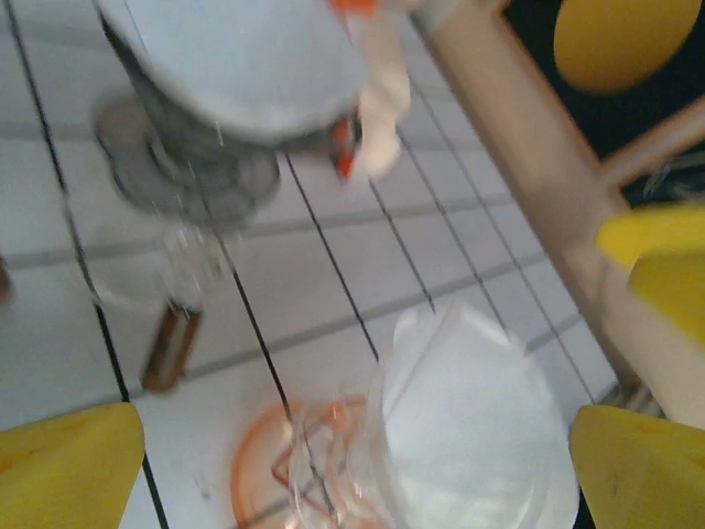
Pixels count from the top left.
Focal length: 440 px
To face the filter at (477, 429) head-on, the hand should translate 5.7 centimeters right and 8.4 centimeters down.
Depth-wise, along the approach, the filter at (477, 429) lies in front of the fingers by 7.8 centimeters.
